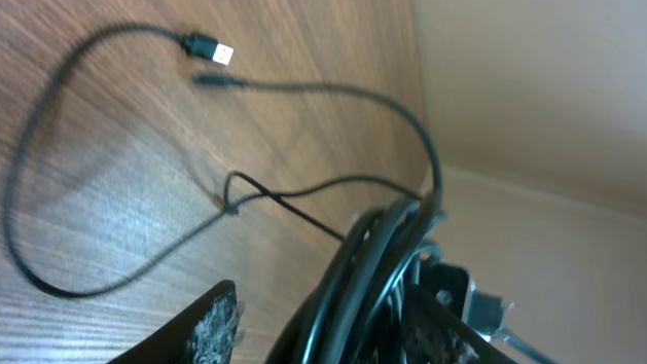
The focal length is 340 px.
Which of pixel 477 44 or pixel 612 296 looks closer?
pixel 477 44

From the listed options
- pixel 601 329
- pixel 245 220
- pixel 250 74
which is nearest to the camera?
pixel 250 74

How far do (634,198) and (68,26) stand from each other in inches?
36.34

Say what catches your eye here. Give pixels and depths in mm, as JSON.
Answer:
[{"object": "USB plug", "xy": [206, 46], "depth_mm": 226}]

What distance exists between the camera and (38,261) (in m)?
0.182

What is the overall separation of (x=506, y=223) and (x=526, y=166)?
0.141 m

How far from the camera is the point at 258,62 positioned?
0.911 ft

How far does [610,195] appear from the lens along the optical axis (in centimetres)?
69.4

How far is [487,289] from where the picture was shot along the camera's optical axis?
0.726 m

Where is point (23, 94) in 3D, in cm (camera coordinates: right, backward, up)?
(-14.3, -15.7, 4.2)

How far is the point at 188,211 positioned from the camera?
260 millimetres

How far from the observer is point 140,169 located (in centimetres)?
21.7

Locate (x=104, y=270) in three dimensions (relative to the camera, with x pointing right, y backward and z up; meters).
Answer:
(-0.143, -0.216, -0.058)

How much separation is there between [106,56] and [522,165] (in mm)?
785

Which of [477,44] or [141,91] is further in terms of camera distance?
[477,44]

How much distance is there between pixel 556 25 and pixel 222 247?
508 millimetres

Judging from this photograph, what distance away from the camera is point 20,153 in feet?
0.534

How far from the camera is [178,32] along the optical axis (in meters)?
0.213
